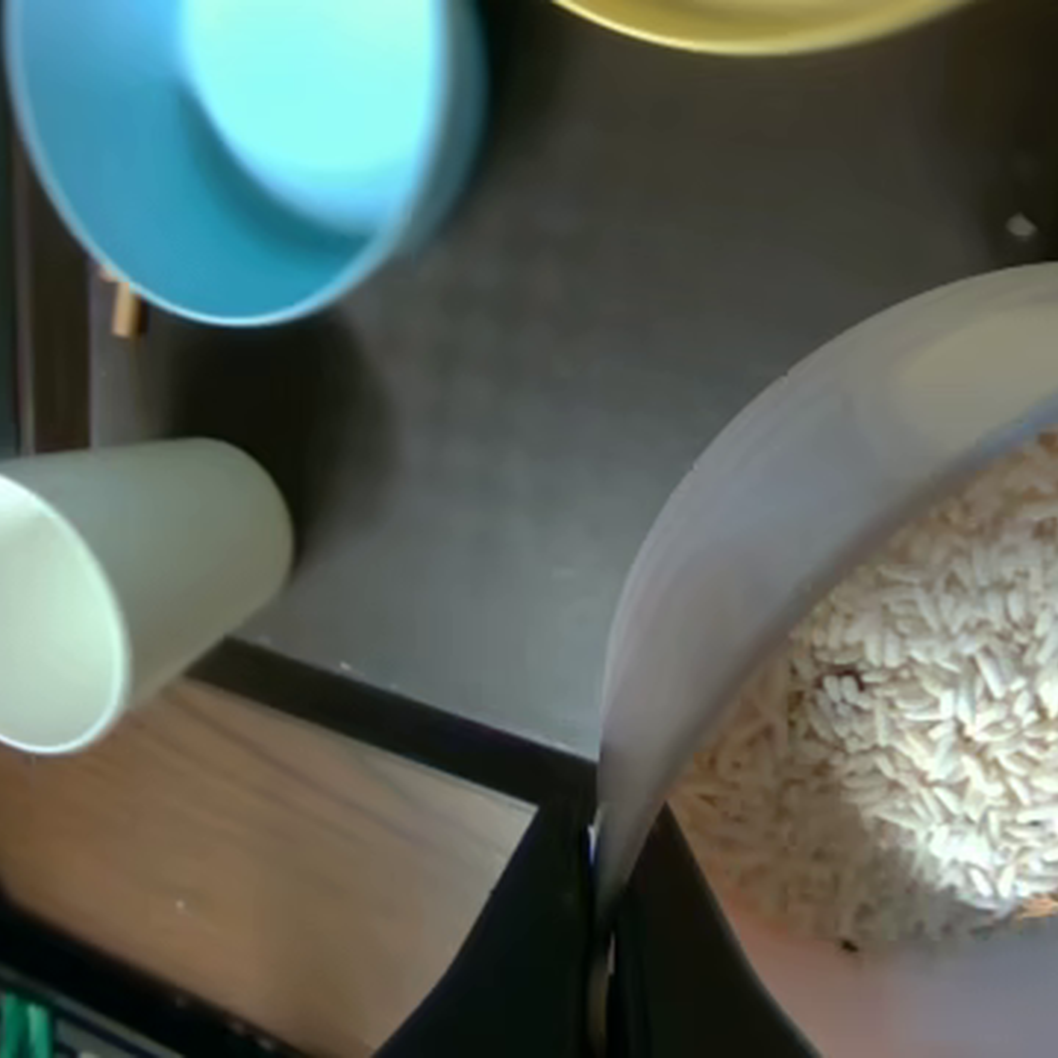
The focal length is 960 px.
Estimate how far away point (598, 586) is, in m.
0.27
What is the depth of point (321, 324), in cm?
27.6
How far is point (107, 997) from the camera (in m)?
0.40
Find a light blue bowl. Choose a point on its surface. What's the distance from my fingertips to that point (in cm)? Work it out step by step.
Where the fingertips would meet: pixel (589, 875), depth ≈ 9.5 cm
Light blue bowl: pixel (236, 251), depth ≈ 25.9 cm
Forward = object depth - fingertip depth = 25.9 - 9.5 = 16.4 cm
Right of the fingertips ≈ -9.6 cm
Down from the fingertips ≈ -10.9 cm
Straight-line distance = √(forward² + right² + down²) = √(16.4² + (-9.6)² + (-10.9)²) = 21.9 cm
